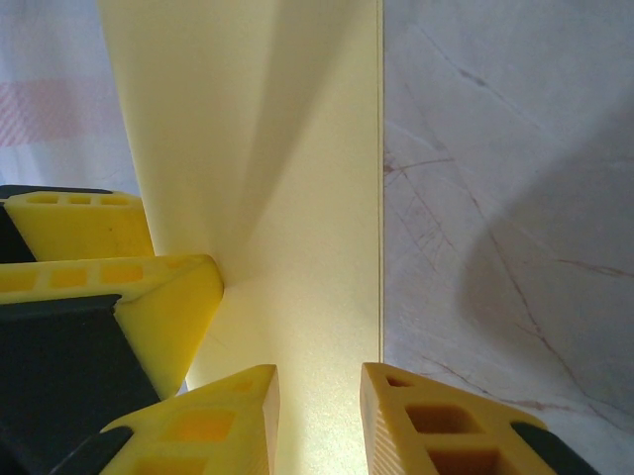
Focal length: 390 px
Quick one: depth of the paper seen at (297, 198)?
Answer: roughly 4.0 in
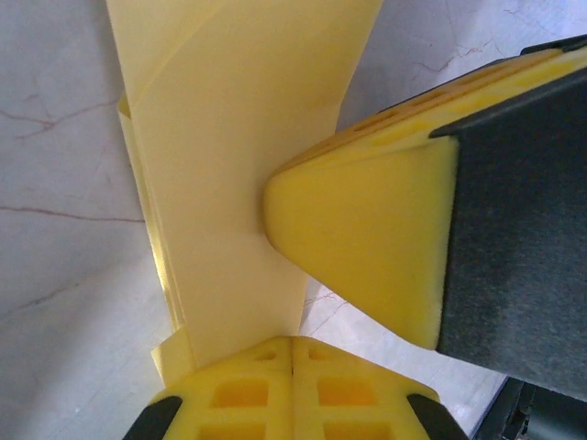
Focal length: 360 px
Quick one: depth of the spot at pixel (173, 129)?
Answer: roughly 2.4 in
